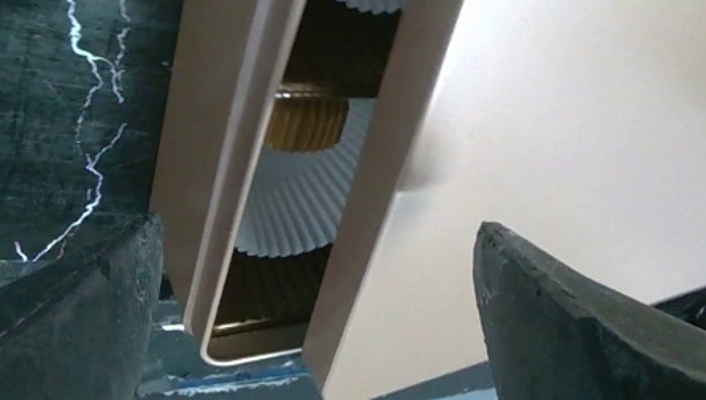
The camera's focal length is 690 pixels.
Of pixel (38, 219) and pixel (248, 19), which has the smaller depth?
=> pixel (248, 19)
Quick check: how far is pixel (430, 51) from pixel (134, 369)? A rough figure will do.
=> 0.08 m
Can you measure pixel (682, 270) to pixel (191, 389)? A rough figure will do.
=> 0.23 m
